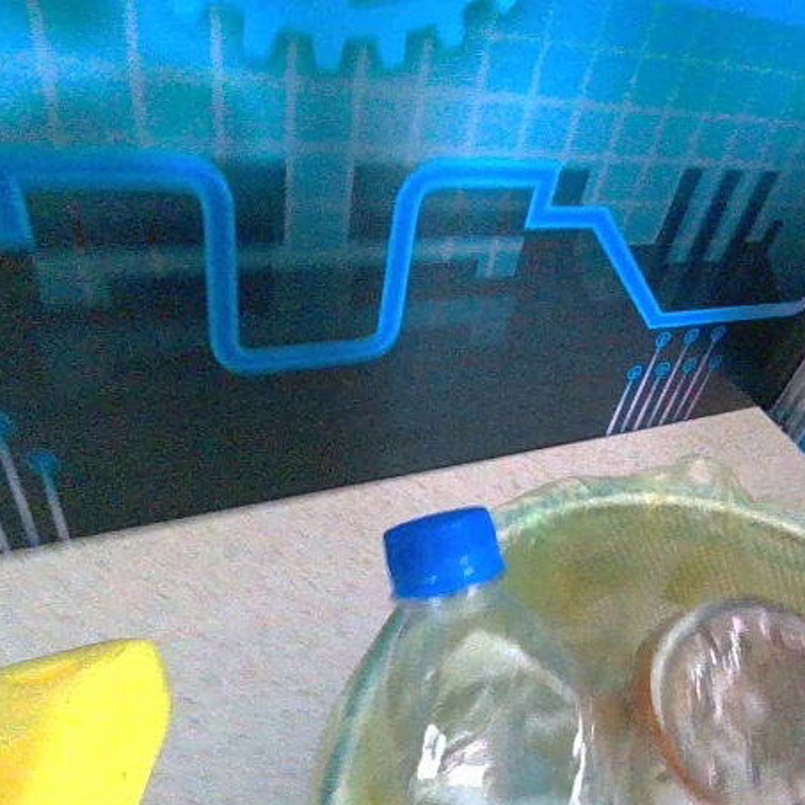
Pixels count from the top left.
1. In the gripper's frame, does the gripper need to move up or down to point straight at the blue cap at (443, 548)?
Down
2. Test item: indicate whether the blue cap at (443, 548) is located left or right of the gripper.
Left
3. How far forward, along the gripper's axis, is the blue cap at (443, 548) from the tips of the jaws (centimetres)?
7 centimetres
